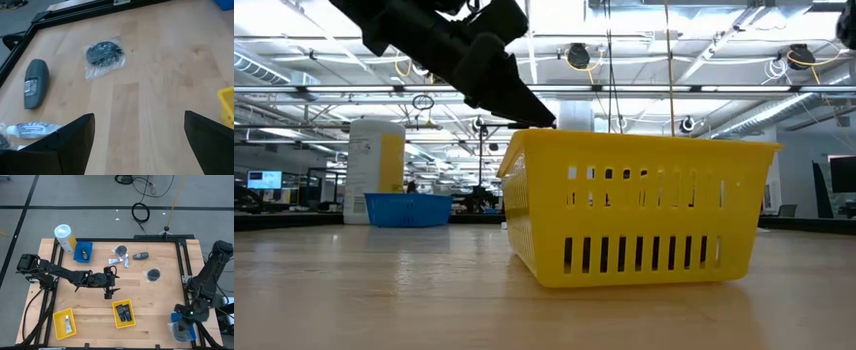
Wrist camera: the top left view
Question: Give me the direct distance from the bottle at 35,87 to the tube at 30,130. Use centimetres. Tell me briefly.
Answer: Around 9.1 centimetres.

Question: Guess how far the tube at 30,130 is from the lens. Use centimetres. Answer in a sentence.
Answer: It's 27.4 centimetres away.

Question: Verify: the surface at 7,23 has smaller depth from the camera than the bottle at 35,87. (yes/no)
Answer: no

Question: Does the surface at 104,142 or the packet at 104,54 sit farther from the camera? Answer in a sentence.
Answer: The farther one is the packet at 104,54.

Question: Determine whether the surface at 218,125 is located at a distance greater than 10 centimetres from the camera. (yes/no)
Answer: no

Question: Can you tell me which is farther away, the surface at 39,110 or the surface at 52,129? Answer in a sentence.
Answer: The surface at 39,110, it's more distant.

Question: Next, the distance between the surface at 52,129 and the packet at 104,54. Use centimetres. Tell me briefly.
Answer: Roughly 18.9 centimetres in a straight line.

